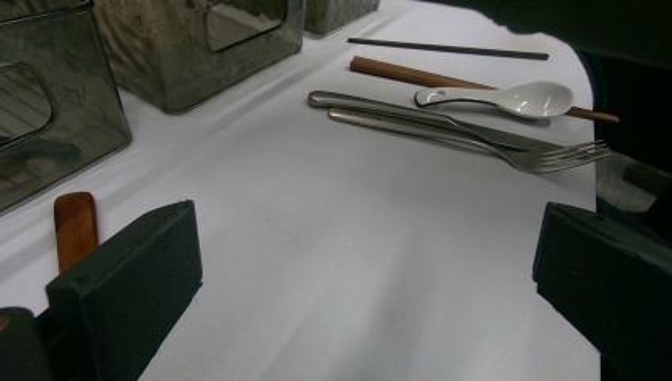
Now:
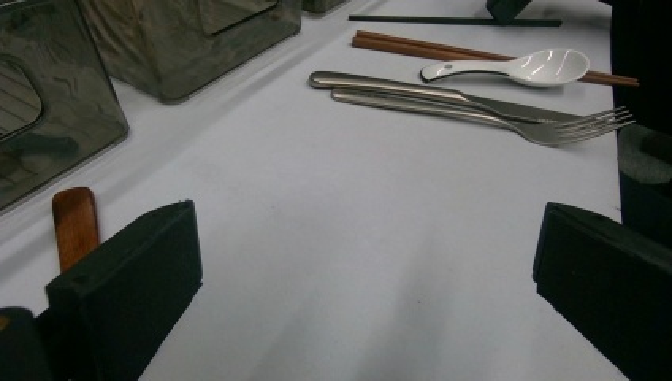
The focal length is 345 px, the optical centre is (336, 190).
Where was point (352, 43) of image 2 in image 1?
[350, 67]
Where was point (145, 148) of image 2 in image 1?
[146, 156]
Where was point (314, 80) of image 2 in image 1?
[313, 98]
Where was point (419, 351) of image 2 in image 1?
[402, 364]
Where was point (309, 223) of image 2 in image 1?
[303, 236]
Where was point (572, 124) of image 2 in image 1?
[556, 153]
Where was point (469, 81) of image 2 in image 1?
[461, 110]
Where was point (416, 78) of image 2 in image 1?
[410, 102]
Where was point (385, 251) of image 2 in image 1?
[374, 267]
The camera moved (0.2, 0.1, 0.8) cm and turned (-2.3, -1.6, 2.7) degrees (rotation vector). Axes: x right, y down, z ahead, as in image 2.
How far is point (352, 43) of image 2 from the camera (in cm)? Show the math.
Same point in image 1: (350, 67)
Lens distortion: small
Corrected for the turn = (350, 67) rotated by (2.3, 1.6, -2.7) degrees = (354, 50)
Shift in y = 50 - 43 = 7 px, too small to triangulate
Depth by eye ≈ 30.0 cm
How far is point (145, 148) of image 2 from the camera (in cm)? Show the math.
Same point in image 1: (146, 156)
Lens distortion: small
Corrected for the turn = (146, 156) rotated by (2.3, 1.6, -2.7) degrees = (156, 151)
Shift in x = 156 - 145 = 11 px
Pixels from centre = 156 - 336 = -180 px
Depth = (focal length · move right - pixels from centre · move ahead) / shift = (345 · 0.2 - (-180) · 0.8) / 11 = (69 - (-144)) / 11 = 213 / 11 = 19.4 cm
